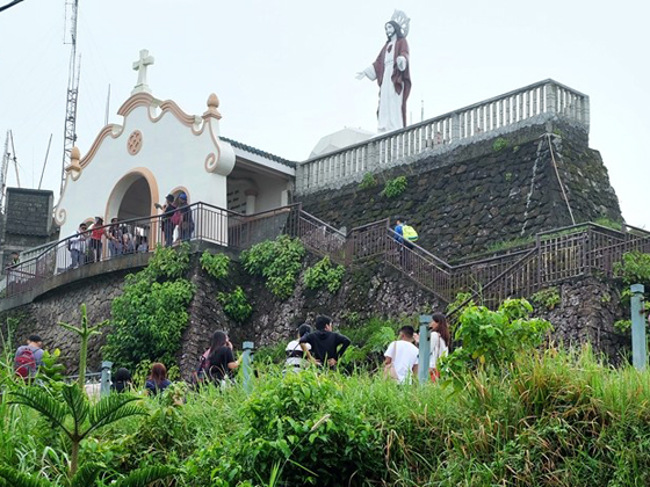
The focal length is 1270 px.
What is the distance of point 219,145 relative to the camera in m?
25.8

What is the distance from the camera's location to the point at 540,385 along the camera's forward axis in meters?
9.75

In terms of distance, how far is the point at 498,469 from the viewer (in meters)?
9.40

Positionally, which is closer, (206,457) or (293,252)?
(206,457)

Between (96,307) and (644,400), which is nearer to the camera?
(644,400)

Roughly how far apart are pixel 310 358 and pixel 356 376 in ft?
1.93

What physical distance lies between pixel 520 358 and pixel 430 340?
2.25 meters

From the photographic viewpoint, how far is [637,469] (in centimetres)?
900

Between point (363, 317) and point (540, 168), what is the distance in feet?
15.4

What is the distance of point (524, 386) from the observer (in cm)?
982

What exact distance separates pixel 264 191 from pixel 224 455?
19.4m

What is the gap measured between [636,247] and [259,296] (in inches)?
309

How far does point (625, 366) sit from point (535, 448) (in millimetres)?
1469

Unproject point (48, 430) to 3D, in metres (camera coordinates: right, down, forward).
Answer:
(-2.36, 1.60, 10.88)

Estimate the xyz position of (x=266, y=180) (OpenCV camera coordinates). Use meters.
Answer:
(-1.35, -1.45, 29.23)

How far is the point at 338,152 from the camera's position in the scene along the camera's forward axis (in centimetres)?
2805

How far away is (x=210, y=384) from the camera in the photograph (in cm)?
1189

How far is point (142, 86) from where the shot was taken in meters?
28.5

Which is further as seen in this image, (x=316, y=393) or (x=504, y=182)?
(x=504, y=182)

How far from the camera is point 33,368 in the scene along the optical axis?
15.4 m

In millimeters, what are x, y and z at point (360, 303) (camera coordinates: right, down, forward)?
(593, 1002, 21309)
